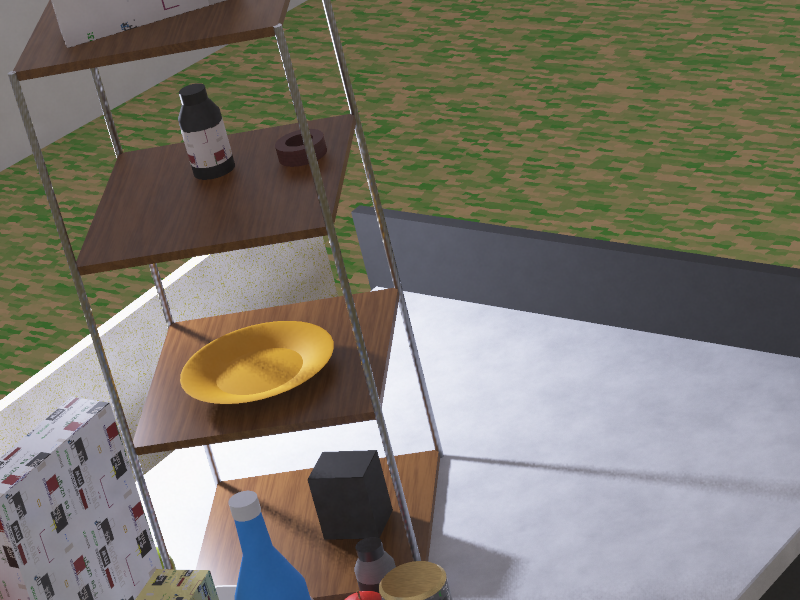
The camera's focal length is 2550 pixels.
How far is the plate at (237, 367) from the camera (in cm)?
290.5
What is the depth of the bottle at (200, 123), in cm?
284.2
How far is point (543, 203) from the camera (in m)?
5.510
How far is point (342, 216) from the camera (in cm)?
567.4
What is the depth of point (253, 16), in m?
2.608
